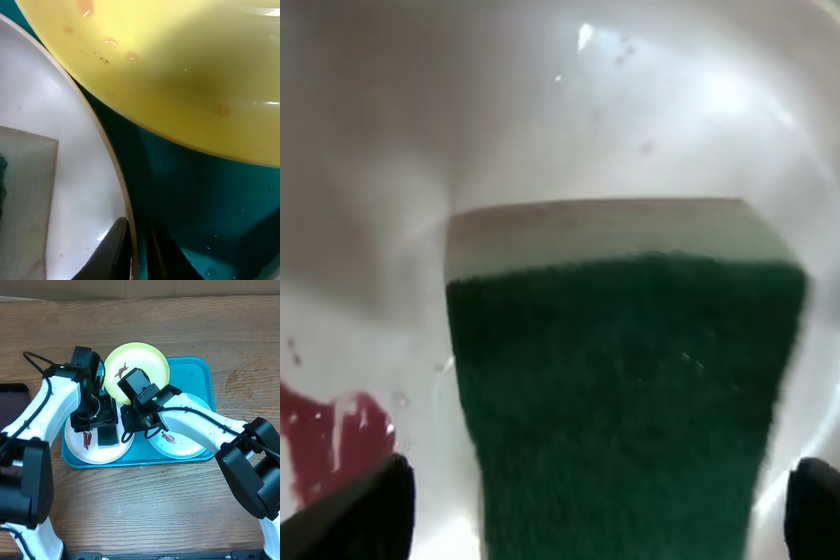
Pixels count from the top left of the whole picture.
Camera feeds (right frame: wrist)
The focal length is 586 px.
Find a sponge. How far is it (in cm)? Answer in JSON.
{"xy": [627, 385], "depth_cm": 9.0}
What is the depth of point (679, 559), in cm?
11.0
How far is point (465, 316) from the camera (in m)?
0.082
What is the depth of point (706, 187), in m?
0.110
